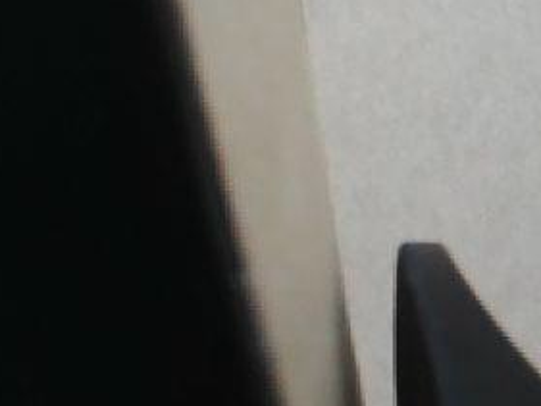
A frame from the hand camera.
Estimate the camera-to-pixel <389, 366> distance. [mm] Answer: around 181 mm
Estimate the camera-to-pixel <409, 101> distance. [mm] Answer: around 178 mm
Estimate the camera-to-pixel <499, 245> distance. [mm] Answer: around 201 mm
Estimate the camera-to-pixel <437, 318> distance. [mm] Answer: around 97 mm
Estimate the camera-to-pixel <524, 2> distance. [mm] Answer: around 199 mm
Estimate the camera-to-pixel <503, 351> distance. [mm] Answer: around 91 mm
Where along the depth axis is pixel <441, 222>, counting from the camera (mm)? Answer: around 188 mm
